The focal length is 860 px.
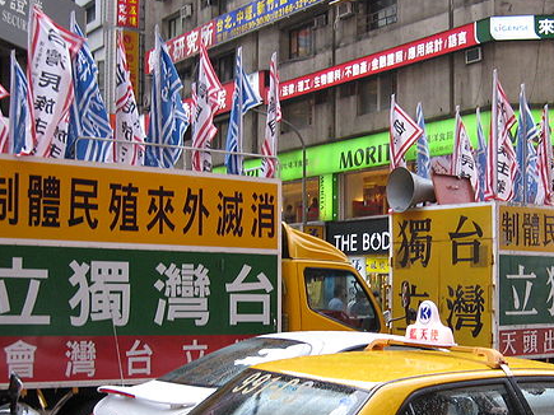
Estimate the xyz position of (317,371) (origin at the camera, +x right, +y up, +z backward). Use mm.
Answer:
(186, -750, -3901)

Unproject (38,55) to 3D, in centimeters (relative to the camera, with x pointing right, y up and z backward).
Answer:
(-293, 187, -1115)

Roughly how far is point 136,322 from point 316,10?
1104 inches

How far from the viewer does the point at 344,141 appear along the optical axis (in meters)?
33.8

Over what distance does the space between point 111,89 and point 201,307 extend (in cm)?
3464

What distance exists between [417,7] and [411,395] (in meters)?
28.6

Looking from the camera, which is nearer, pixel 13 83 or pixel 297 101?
pixel 13 83

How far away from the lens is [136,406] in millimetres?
6386

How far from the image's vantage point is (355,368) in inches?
153

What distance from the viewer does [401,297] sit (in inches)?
492

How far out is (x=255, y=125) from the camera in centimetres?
4043

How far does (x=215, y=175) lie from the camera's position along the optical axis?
9633 mm

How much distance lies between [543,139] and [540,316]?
6462 millimetres

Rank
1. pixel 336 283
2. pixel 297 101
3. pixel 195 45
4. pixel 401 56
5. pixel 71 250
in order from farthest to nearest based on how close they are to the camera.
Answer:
pixel 195 45, pixel 297 101, pixel 401 56, pixel 336 283, pixel 71 250

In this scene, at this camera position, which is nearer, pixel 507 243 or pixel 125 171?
pixel 125 171

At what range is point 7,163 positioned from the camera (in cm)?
831

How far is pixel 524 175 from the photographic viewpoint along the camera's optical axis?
56.1 feet

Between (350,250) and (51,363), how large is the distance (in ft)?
79.9

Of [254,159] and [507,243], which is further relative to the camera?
[254,159]

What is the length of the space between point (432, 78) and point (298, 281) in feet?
69.7

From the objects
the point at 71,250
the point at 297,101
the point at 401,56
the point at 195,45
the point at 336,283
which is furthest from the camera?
the point at 195,45

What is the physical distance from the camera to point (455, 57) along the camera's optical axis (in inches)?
1152

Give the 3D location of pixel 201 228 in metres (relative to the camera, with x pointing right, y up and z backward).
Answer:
(-0.80, -0.23, -9.36)
